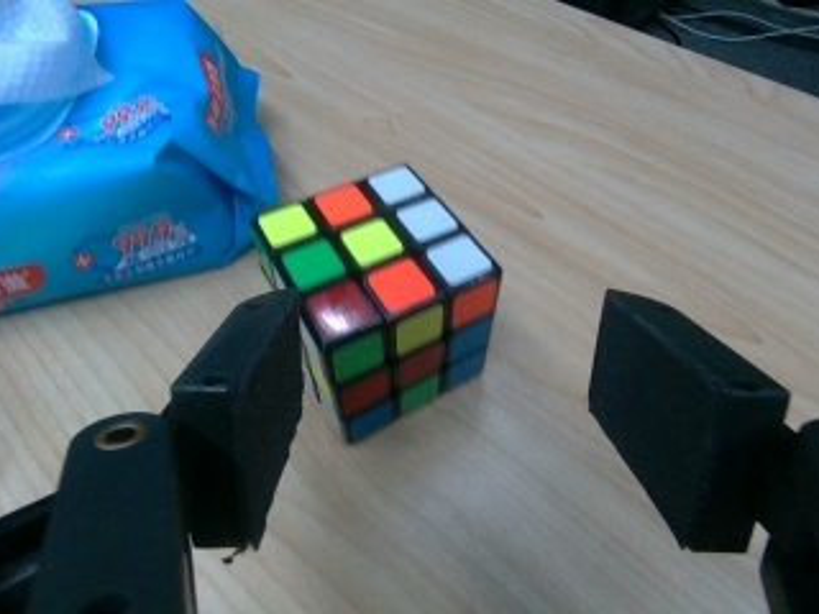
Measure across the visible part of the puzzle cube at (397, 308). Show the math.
Physical size ~ 7.4 cm
Endpoints: (344, 186), (435, 395)
Apparent size = sqrt((435 - 344)**2 + (395 - 186)**2) = 228 px
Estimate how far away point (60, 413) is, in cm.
19.0
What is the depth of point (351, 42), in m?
0.356
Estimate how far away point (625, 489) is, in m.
0.173
